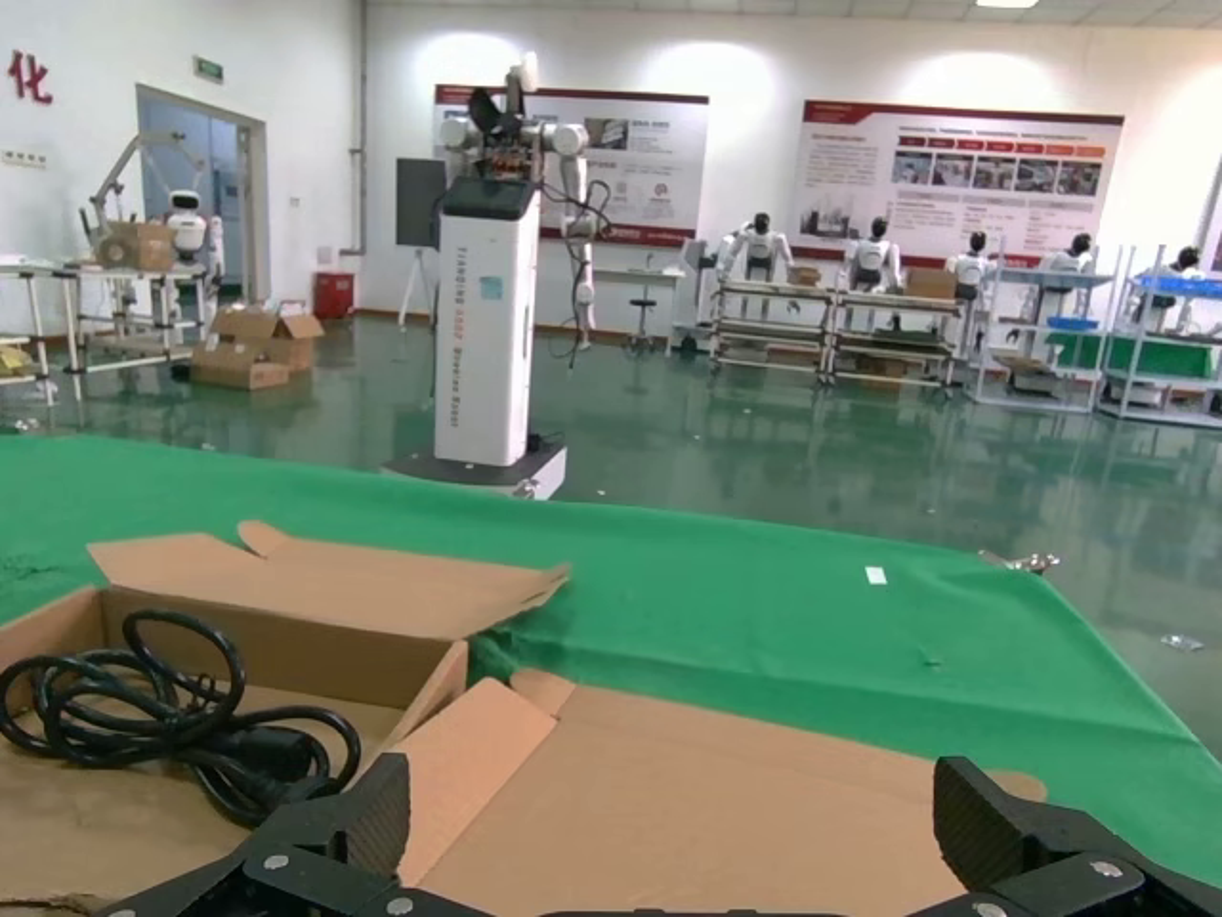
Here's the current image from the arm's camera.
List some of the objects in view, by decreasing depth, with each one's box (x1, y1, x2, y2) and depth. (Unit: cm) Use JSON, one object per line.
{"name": "red box", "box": [313, 273, 355, 319], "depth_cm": 692.4}
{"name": "black stool", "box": [624, 290, 657, 355], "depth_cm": 677.5}
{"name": "wall poster", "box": [433, 86, 708, 248], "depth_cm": 656.1}
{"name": "white humanoid robot", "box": [718, 212, 794, 319], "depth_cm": 631.1}
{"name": "white humanoid robot", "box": [838, 218, 901, 331], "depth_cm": 620.1}
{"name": "wall poster", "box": [789, 101, 1123, 266], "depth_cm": 616.1}
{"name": "brown cardboard carton", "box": [905, 267, 957, 302], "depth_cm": 610.9}
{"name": "white humanoid robot", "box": [945, 231, 989, 357], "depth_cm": 595.8}
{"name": "metal shelf rack", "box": [970, 239, 1125, 415], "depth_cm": 591.2}
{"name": "white humanoid robot", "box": [1022, 233, 1094, 321], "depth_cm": 584.9}
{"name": "white humanoid robot", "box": [1130, 246, 1205, 334], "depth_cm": 574.6}
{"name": "green exit sign", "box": [193, 55, 223, 84], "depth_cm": 549.7}
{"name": "brown cardboard carton", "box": [267, 313, 325, 373], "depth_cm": 505.8}
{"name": "brown cardboard carton", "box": [95, 222, 176, 273], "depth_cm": 434.8}
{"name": "white humanoid robot", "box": [386, 55, 605, 499], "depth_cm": 255.3}
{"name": "open cardboard box", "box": [0, 522, 567, 902], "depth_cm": 44.8}
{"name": "black power cable", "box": [0, 609, 361, 827], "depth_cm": 42.3}
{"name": "brown cardboard carton", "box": [397, 672, 962, 917], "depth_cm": 36.1}

